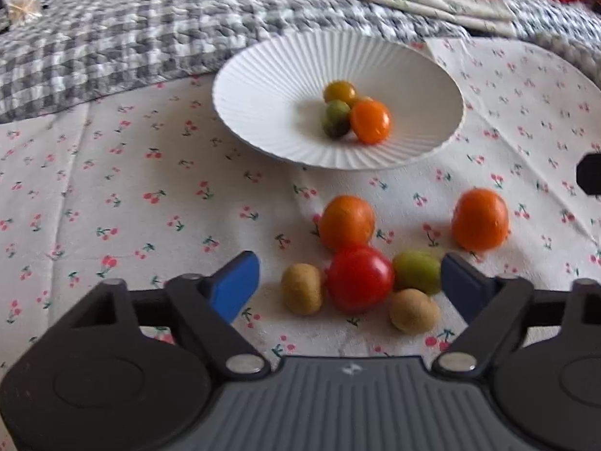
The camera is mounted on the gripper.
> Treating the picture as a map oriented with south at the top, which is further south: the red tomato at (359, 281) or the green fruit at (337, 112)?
The green fruit.
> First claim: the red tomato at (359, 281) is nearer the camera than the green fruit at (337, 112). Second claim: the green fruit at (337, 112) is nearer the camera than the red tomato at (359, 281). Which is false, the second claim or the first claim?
The second claim.
